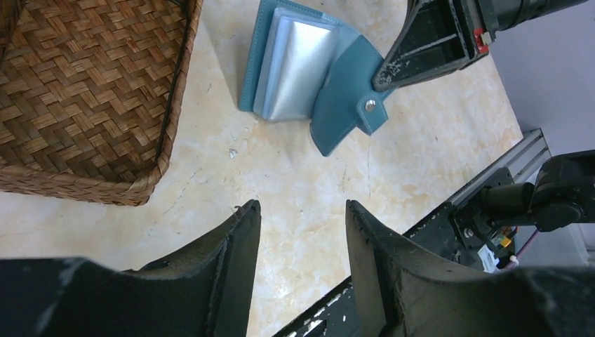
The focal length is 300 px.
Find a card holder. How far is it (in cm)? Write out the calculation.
Location: (315, 60)
Edge pixels: (252, 43), (386, 118)
Size in pixels = sqrt((386 - 252)^2 + (118 - 43)^2) = 154 px
Physical size: about 13.4 cm
Distance from the camera = focal length * physical size / size in pixels = 300 * 13.4 / 154 = 26.1 cm
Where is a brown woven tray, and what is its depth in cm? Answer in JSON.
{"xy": [95, 53], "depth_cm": 23.5}
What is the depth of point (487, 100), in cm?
55.6
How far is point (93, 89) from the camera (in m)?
0.230
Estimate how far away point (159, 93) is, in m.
0.254
